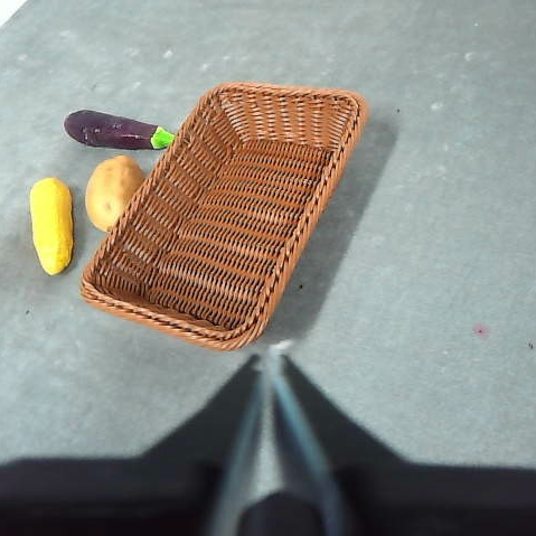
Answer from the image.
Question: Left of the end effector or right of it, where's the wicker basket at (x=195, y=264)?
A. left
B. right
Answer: A. left

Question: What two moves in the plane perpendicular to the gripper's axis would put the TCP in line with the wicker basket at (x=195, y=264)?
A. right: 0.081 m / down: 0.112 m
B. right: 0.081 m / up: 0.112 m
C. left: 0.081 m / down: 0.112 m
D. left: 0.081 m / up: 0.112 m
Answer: C. left: 0.081 m / down: 0.112 m

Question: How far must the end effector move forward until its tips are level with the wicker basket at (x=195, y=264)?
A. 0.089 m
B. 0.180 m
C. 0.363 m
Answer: C. 0.363 m

